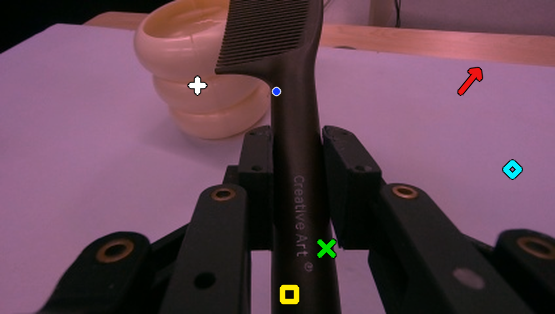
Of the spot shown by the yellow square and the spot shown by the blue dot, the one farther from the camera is the spot shown by the blue dot.
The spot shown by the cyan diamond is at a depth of 20.4 cm.
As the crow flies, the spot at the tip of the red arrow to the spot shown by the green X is 30.5 cm.
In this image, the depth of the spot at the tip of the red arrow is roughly 28.4 cm.
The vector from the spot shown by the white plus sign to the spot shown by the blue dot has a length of 14.4 cm.
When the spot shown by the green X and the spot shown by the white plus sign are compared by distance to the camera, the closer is the spot shown by the green X.
